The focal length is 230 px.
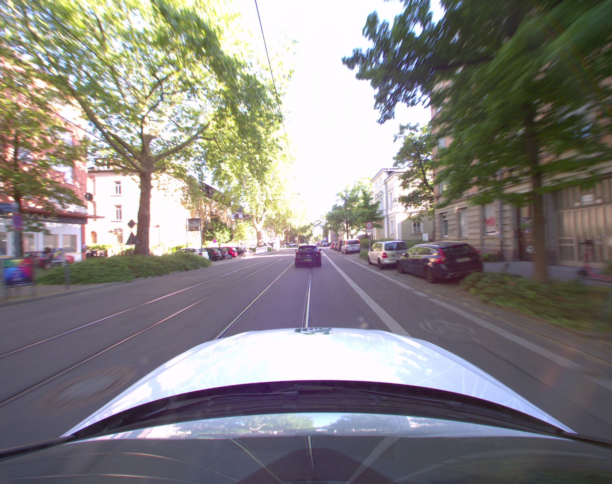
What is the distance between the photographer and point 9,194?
562 inches

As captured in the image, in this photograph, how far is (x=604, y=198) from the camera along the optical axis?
8674mm

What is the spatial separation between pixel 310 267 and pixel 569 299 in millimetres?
11235

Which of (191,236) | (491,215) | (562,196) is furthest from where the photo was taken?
(191,236)

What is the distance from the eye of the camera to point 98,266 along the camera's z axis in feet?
34.5

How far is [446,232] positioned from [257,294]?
1823 centimetres

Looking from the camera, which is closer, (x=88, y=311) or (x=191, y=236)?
(x=88, y=311)

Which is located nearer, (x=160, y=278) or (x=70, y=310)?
(x=70, y=310)

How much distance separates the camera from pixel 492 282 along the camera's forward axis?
600cm

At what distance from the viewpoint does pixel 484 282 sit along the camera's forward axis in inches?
255

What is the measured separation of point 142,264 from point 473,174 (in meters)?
14.7

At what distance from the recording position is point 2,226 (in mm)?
16707

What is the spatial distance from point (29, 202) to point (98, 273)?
51.9 ft

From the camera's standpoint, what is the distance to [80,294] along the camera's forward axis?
7972 millimetres

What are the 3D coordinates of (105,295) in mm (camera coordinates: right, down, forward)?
(-6892, 1798, 7692)

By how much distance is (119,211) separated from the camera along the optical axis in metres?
34.6

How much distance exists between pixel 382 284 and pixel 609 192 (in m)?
9.04

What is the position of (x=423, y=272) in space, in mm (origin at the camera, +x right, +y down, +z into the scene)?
(4521, 1242, 9154)

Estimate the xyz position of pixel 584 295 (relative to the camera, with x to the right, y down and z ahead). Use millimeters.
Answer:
(5306, 1046, 4423)

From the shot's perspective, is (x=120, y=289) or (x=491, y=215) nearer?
(x=120, y=289)

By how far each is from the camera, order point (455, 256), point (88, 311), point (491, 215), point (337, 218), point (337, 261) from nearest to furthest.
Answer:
point (88, 311) → point (455, 256) → point (491, 215) → point (337, 261) → point (337, 218)

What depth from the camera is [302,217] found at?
75.5 m

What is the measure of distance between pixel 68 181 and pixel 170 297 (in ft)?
79.3
